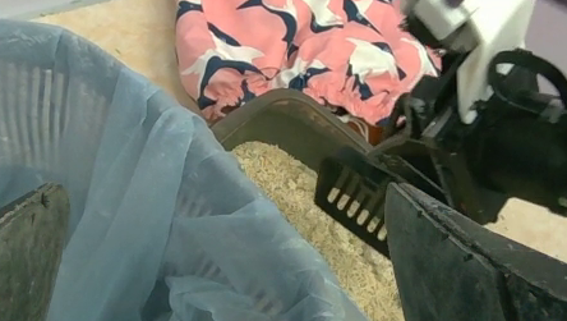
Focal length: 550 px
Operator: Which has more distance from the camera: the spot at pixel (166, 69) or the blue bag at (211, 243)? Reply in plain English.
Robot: I'd go with the spot at pixel (166, 69).
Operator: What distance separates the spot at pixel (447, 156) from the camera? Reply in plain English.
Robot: The depth is 28.3 cm.
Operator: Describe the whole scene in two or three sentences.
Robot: A bin lined with a translucent blue bag stands on the left, next to a dark tray of pale, grainy litter. A black slotted scoop is over the tray, with a black and white robotic arm on the right. Pink fabric with a white and navy bird-like pattern lies behind the tray, and dark gripper fingers show at the lower edges.
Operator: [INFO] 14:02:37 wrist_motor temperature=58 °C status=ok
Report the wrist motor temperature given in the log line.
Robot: 58 °C
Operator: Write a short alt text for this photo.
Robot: Robot scooping litter beside a lined bin
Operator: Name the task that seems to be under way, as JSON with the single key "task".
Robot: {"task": "scooping litter from a tray"}
